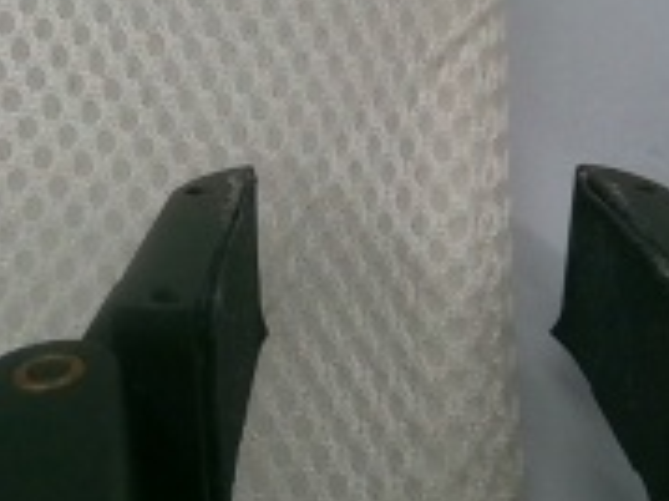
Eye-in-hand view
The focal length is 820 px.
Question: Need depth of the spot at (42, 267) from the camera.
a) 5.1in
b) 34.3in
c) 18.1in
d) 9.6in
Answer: a) 5.1in

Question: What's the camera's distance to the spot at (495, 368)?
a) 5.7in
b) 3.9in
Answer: b) 3.9in

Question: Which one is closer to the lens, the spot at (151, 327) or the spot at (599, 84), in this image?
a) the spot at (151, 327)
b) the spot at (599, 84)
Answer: a) the spot at (151, 327)

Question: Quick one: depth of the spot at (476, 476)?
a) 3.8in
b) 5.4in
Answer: a) 3.8in

